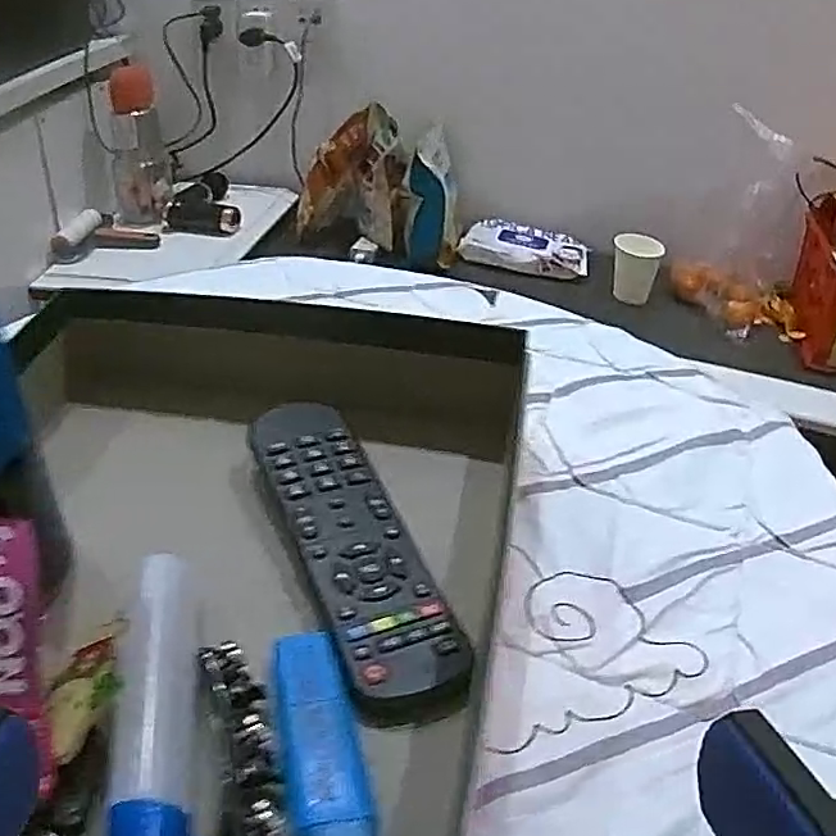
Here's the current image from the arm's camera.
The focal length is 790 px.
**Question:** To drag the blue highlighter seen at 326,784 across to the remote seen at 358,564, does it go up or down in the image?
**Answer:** Up.

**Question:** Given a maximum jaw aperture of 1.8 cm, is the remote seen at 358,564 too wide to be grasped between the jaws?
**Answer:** Yes.

